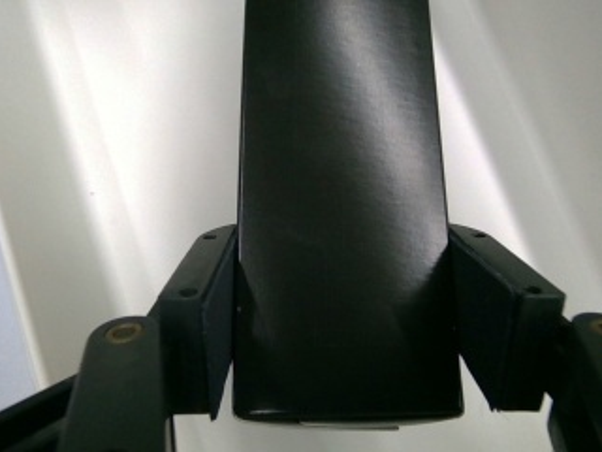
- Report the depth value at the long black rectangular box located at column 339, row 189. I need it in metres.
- 0.092 metres
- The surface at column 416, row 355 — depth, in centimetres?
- 8.4 centimetres
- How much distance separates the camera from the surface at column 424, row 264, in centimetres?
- 8.9 centimetres
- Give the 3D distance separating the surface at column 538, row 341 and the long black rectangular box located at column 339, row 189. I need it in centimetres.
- 4.8 centimetres
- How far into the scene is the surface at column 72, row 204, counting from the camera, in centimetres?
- 14.2 centimetres
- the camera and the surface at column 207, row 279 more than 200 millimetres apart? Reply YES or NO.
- NO
